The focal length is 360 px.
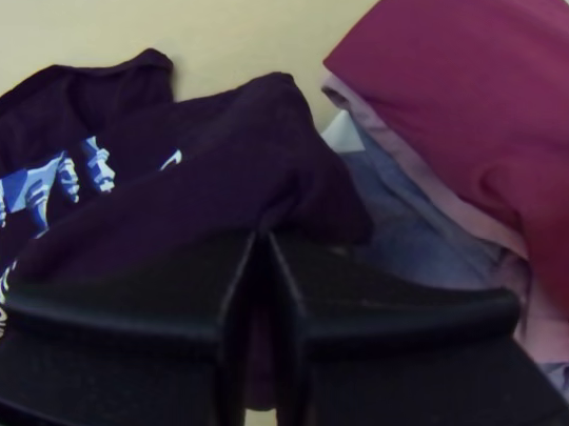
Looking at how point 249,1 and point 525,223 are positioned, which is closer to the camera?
point 525,223

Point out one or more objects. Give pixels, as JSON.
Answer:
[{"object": "t-shirt", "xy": [181, 187]}]

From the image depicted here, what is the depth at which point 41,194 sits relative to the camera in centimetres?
27.6

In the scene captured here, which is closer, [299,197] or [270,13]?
[299,197]

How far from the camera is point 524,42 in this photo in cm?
13.9

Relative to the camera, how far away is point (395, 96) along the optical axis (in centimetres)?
18.9

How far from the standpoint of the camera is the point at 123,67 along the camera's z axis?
32.7 cm

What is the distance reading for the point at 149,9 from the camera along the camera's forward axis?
0.364m

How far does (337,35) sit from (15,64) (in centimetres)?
41.3

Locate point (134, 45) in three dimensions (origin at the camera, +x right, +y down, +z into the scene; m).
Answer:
(-0.169, -0.183, 0.349)

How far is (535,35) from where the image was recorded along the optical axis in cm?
13.5

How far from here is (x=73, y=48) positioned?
0.349 meters

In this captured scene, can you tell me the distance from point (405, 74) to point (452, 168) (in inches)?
2.51

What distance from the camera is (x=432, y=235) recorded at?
223 mm

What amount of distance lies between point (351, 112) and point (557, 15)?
0.525 ft

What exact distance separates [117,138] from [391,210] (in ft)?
0.764

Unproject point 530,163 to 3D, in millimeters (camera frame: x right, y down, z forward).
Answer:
(103, -15, 125)

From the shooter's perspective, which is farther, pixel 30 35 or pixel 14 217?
pixel 30 35
